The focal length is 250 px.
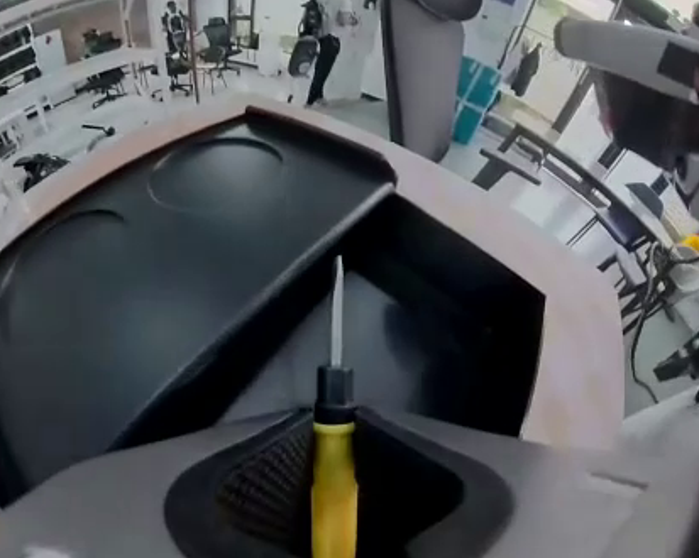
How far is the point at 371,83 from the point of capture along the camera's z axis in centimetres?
321.9

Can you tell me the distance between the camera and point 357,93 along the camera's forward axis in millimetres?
3429

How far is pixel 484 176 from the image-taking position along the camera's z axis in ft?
2.982

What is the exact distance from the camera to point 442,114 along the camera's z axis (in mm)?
667

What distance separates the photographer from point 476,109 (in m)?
2.371

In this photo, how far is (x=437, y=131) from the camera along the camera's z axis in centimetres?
67.2

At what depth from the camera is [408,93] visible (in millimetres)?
462
